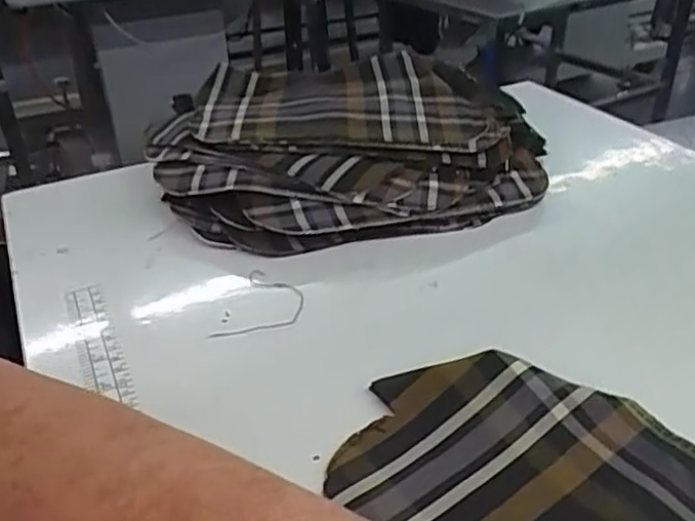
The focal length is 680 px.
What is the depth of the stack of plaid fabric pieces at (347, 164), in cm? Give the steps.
Edges: (151, 170), (545, 142)
Physical size ~ 31.1 cm
Size in pixels = sqrt((545 - 151)**2 + (170 - 142)**2) = 395 px
Depth = focal length * physical size / size in pixels = 680 * 31.1 / 395 = 53.5 cm
